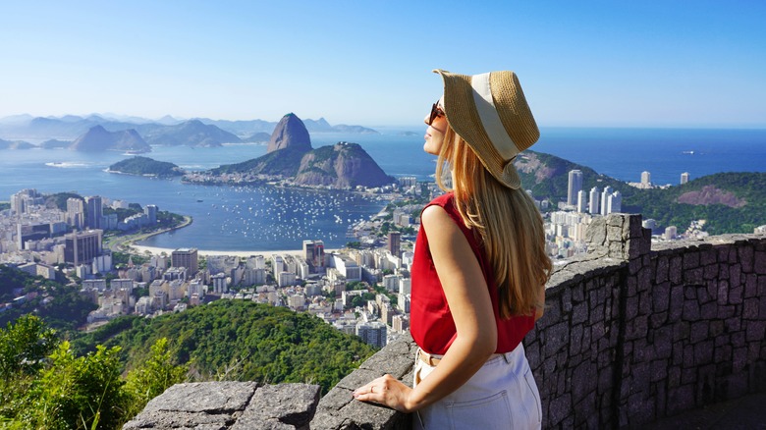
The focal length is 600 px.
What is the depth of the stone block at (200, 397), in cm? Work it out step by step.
Endpoints: (150, 400), (250, 399)
Real span ~ 23.0 cm
Span in pixels = sqrt((250 - 150)**2 + (400 - 399)**2) = 100 px
Distance from the camera = focal length * real span / span in pixels = 600 * 23.0 / 100 = 138.0 cm
